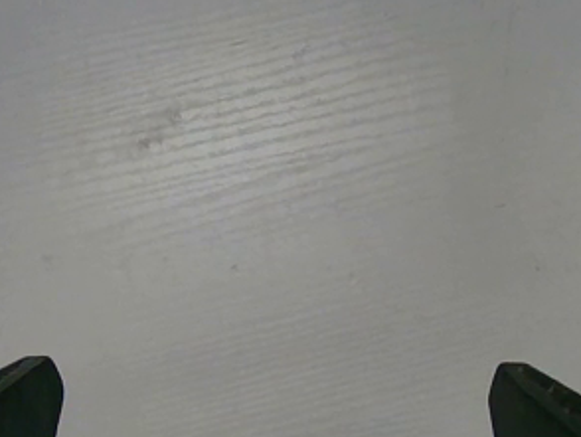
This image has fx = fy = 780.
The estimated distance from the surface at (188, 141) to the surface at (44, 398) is 7 in.
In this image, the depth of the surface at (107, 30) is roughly 12 in.
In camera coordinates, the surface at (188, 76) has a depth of 12 in.
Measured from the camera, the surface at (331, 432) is 11 in away.
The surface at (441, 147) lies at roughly 11 in from the camera.
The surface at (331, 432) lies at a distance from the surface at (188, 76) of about 6 in.
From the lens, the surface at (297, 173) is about 12 in away.
